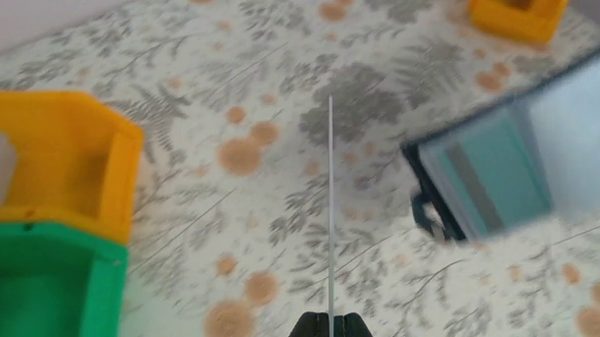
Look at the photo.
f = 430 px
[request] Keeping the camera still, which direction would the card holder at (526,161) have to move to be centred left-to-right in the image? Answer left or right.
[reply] left
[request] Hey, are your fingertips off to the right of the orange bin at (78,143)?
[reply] yes
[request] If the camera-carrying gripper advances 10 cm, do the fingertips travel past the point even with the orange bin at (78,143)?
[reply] no
